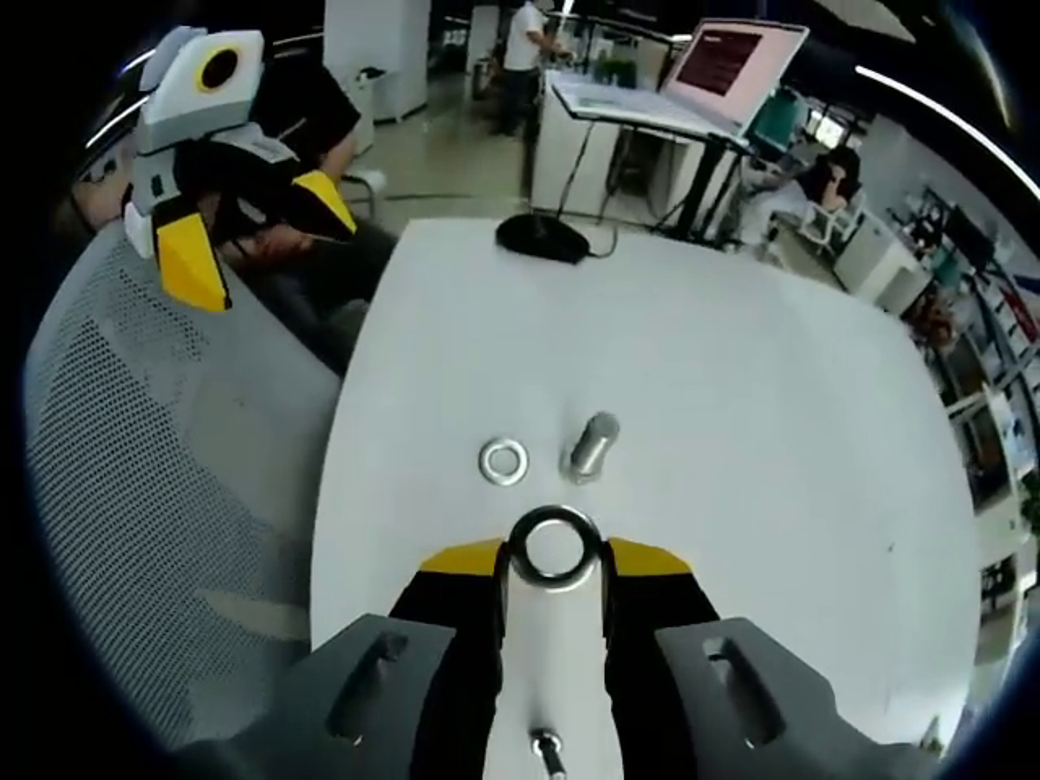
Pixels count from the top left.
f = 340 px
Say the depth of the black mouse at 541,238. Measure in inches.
Its depth is about 14.5 in.
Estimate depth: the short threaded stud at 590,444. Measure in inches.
Its depth is about 8.0 in.
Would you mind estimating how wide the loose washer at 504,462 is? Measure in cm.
Just about 3.7 cm.
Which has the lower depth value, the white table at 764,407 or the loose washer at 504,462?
Pretty sure it's the loose washer.
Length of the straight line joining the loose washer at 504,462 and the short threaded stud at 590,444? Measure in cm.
roughly 7.4 cm
